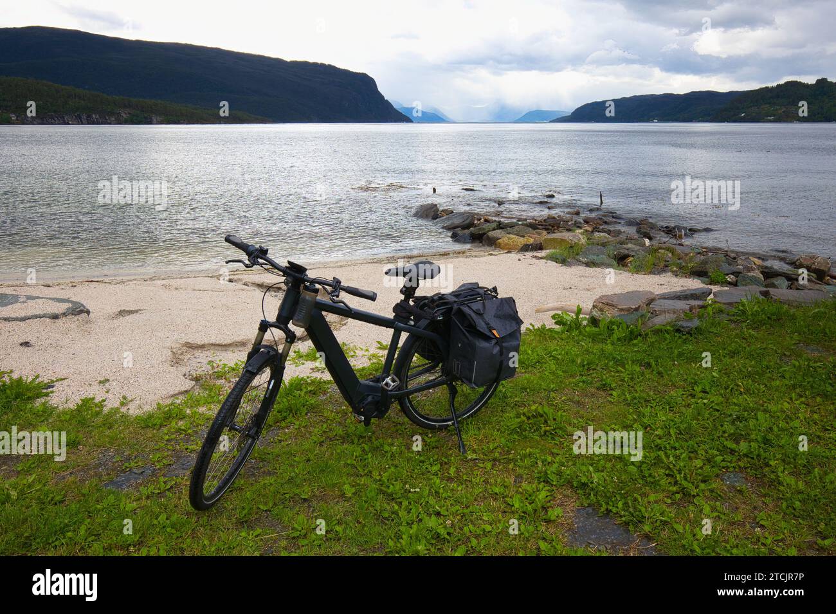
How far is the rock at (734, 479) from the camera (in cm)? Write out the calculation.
Edges: (721, 479), (746, 479)
True size ≈ 22.0 cm
Apparent size = 746 - 721 = 25 px
Focal length ≈ 550 px
Distance = focal length × true size / apparent size = 550 × 22.0 / 25 = 484.0 cm
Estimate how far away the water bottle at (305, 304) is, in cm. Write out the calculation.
Edges: (313, 285), (298, 327)
True size ≈ 35.7 cm
Apparent size = √((313 - 298)² + (327 - 285)²) = 45 px
Distance = focal length × true size / apparent size = 550 × 35.7 / 45 = 436.3 cm
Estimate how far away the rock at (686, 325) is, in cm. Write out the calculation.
Edges: (673, 326), (699, 324)
True size ≈ 37.1 cm
Apparent size = √((699 - 673)² + (326 - 324)²) = 26 px
Distance = focal length × true size / apparent size = 550 × 37.1 / 26 = 784.8 cm
